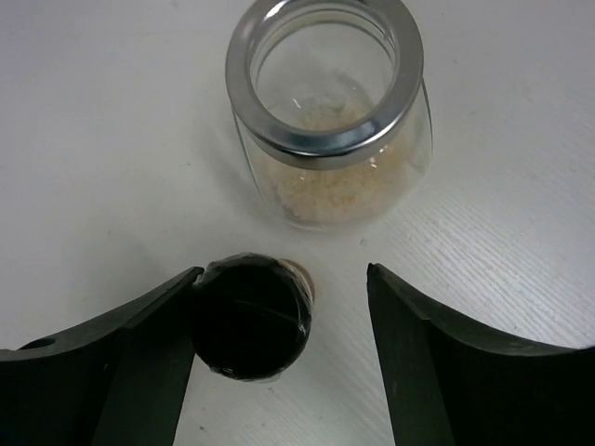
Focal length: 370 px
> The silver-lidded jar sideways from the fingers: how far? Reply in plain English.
Maybe 2.4 centimetres to the right.
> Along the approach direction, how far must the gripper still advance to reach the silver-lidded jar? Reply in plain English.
13.0 centimetres in the pointing direction.
